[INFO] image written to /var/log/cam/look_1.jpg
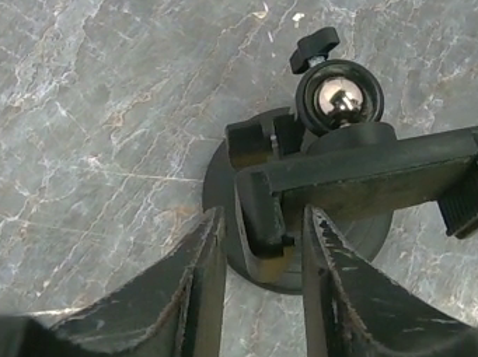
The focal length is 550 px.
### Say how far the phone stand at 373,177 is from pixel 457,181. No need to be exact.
From the phone stand at 373,177 to pixel 457,181 it is 3 cm.

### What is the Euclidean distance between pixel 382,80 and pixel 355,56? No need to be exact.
The distance from pixel 382,80 to pixel 355,56 is 2 cm.

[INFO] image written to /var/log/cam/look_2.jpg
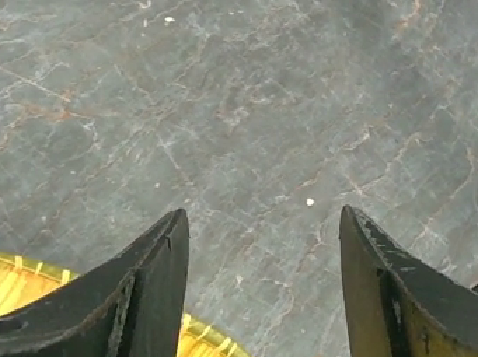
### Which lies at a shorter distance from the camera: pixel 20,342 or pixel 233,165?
Between pixel 20,342 and pixel 233,165, the one that comes first in depth is pixel 20,342.

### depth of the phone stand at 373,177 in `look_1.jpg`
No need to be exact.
Looking through the camera, the phone stand at 373,177 in `look_1.jpg` is about 14 cm away.

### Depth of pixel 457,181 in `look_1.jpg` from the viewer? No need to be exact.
Seen from the camera, pixel 457,181 in `look_1.jpg` lies at a depth of 15 cm.

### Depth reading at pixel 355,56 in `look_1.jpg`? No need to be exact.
From the look of it, pixel 355,56 in `look_1.jpg` is 35 cm from the camera.

